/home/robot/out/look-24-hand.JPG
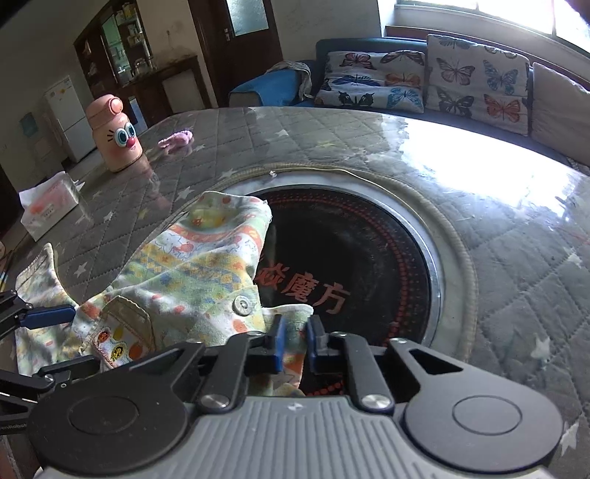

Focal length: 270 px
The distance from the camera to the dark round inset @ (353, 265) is 20.7 centimeters.
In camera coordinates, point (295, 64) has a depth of 137.6 centimeters.
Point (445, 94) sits 112.3 centimeters from the camera.
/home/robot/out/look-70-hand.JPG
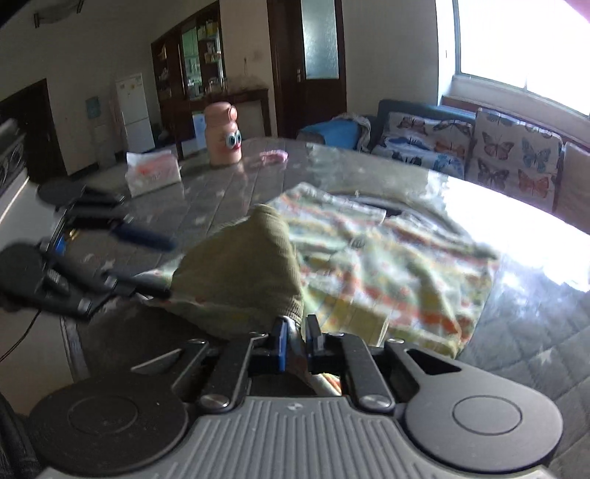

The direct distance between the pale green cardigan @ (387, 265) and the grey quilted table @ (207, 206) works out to 31.1 centimeters.
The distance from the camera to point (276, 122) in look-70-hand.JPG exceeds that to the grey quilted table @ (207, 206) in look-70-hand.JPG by 223.0 centimeters.
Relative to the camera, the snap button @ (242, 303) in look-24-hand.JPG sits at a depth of 16.1 centimeters.
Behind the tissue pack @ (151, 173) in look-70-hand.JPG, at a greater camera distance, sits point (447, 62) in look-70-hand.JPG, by 97.6 centimeters.
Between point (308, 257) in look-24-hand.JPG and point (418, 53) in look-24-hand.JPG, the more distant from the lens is point (418, 53) in look-24-hand.JPG.
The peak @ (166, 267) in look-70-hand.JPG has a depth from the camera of 30.4 centimeters.
